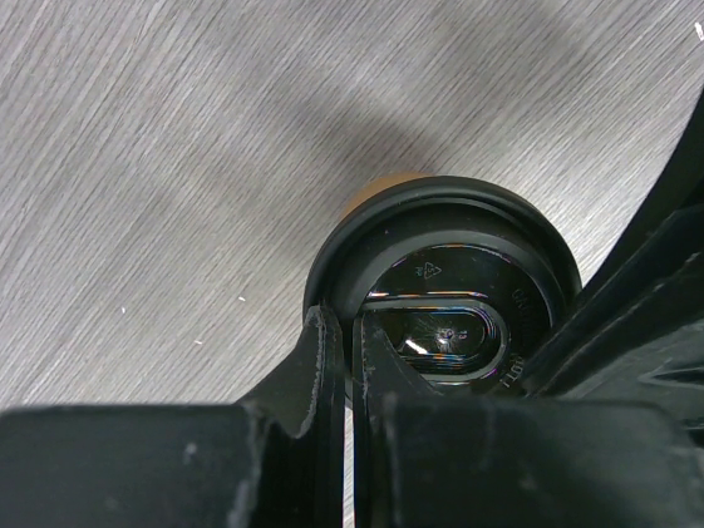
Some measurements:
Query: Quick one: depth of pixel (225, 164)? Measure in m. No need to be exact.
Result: ~0.23 metres.
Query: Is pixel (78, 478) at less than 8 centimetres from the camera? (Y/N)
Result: Y.
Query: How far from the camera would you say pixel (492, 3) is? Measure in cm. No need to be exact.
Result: ~21 centimetres.
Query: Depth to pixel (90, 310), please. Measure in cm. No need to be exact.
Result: ~25 centimetres.
